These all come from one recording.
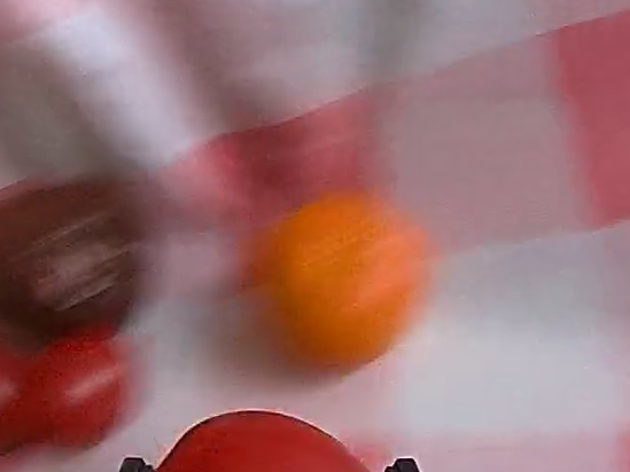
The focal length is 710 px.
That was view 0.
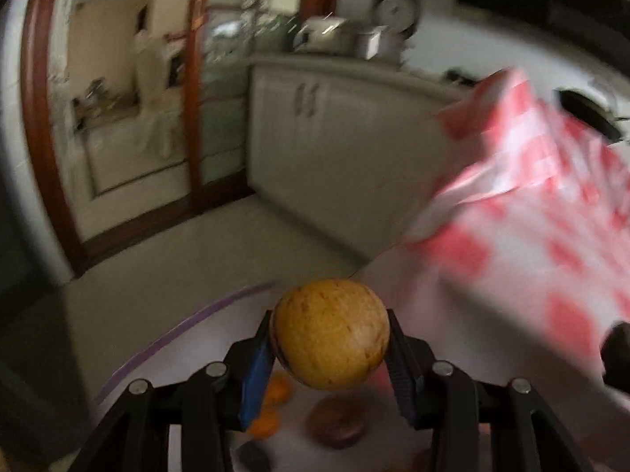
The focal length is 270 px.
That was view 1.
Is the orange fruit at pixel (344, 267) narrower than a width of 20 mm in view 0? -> no
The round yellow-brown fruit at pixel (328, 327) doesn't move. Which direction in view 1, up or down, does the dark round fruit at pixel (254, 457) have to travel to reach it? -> up
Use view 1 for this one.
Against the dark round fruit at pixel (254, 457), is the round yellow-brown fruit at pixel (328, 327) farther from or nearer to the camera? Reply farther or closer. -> closer
